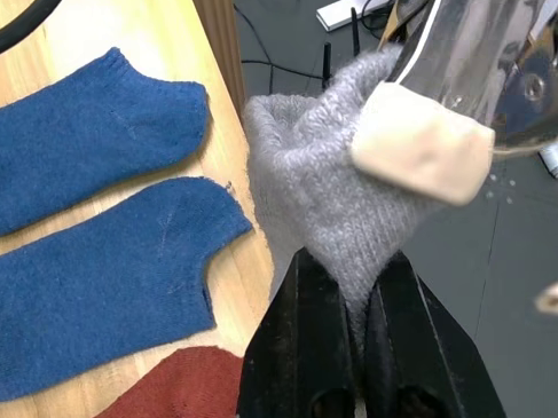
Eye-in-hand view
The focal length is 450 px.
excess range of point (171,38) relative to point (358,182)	10.1 inches
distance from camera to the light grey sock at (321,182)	2.7 inches
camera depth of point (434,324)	2.5 inches
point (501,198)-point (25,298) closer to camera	point (25,298)
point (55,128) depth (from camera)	11.5 inches
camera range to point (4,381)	9.5 inches
